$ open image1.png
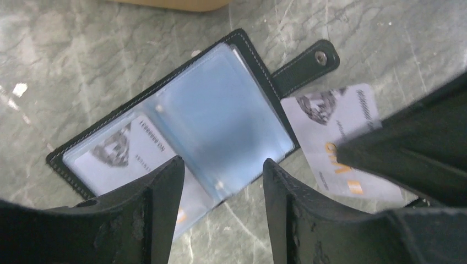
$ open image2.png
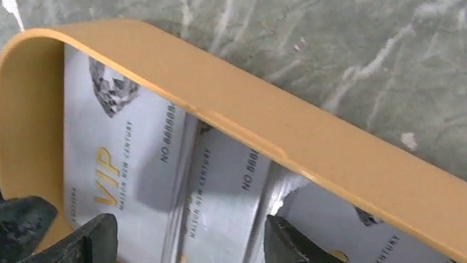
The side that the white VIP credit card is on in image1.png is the right.
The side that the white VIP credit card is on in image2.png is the left.
